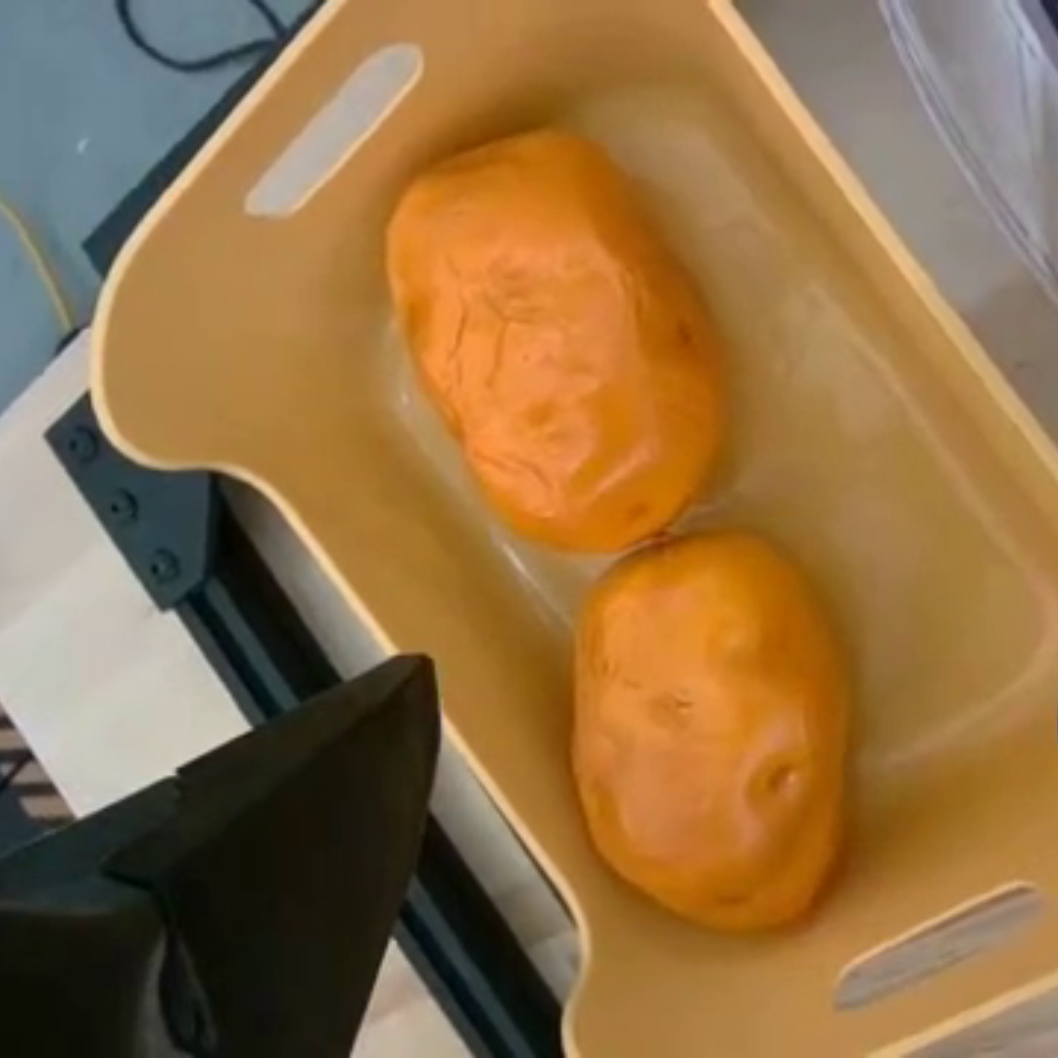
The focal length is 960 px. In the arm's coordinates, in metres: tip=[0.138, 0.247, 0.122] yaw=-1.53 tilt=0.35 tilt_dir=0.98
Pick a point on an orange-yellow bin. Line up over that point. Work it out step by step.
Orange-yellow bin: pixel (894, 468)
Going straight down, the gripper lands at: (858, 543)
Error right in the picture ≈ 0.008 m
Error up in the picture ≈ 0.019 m
Picture right, in the arm's axes = (cos(yaw), sin(yaw)) = (cos(-1.53), sin(-1.53)) = (0.041, -0.999)
Picture up, in the arm's axes = (-sin(yaw), cos(yaw)) = (0.999, 0.041)
Move = error right * picture right + error up * picture up = 0.008 * (0.041, -0.999) + 0.019 * (0.999, 0.041) = (0.019, -0.007) m
Target = tip + move = (0.138, 0.247) + (0.019, -0.007) = (0.157, 0.240) m
Distance to move = sqrt(0.019^2 + (-0.007)^2) = 0.02025 m
Lined up already (within 0.02 m)? 0.02025 >= 0.02, so no
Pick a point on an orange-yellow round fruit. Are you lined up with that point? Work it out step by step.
Orange-yellow round fruit: pixel (709, 656)
Going straight down, the gripper lands at: (858, 543)
Error right in the picture ≈ -0.027 m
Error up in the picture ≈ -0.018 m
Picture right, in the arm's axes = (cos(yaw), sin(yaw)) = (cos(-1.53), sin(-1.53)) = (0.041, -0.999)
Picture up, in the arm's axes = (-sin(yaw), cos(yaw)) = (0.999, 0.041)
Move = error right * picture right + error up * picture up = -0.027 * (0.041, -0.999) + (-0.018) * (0.999, 0.041) = (-0.019, 0.026) m
Target = tip + move = (0.138, 0.247) + (-0.019, 0.026) = (0.119, 0.273) m
Distance to move = sqrt((-0.019)^2 + 0.026^2) = 0.032 m
Lined up (within 0.02 m)? 0.032 >= 0.02, so no
